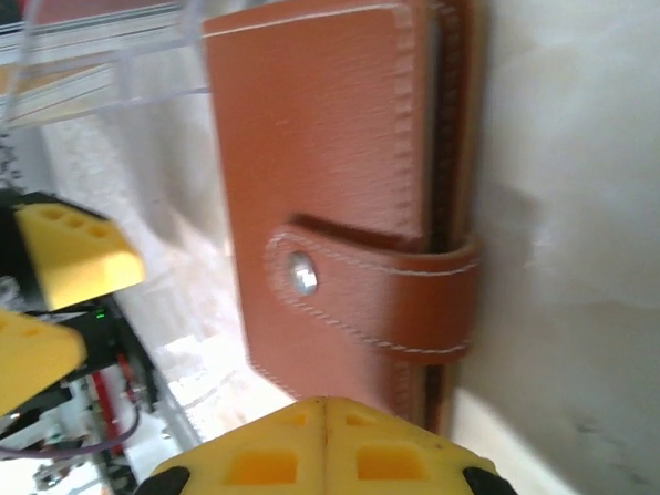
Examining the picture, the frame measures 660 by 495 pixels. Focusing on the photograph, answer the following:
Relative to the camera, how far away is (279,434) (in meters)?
0.07

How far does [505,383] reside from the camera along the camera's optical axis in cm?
8.7

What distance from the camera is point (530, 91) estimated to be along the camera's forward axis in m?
0.07

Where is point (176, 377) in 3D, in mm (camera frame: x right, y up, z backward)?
(-116, -98, -324)

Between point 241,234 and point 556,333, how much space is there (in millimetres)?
83

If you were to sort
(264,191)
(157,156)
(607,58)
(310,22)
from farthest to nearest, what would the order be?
1. (157,156)
2. (264,191)
3. (310,22)
4. (607,58)

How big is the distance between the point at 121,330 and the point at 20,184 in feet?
1.15

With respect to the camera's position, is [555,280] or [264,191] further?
[264,191]

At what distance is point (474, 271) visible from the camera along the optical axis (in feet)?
0.26

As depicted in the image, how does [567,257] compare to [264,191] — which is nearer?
[567,257]

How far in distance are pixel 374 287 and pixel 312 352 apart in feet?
0.12

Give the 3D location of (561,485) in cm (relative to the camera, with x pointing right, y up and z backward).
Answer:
(4.5, -4.6, -8.3)

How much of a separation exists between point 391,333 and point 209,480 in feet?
0.14

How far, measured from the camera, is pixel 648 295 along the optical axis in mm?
63

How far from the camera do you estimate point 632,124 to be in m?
0.06

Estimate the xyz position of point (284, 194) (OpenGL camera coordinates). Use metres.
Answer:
(-0.011, 0.012, -0.102)

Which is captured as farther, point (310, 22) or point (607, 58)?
point (310, 22)

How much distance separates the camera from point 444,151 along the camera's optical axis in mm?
77

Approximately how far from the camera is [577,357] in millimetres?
74

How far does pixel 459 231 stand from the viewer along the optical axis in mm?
81

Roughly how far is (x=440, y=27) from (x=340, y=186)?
0.03 m

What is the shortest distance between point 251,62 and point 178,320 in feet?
0.70

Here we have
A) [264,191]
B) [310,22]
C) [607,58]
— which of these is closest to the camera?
[607,58]
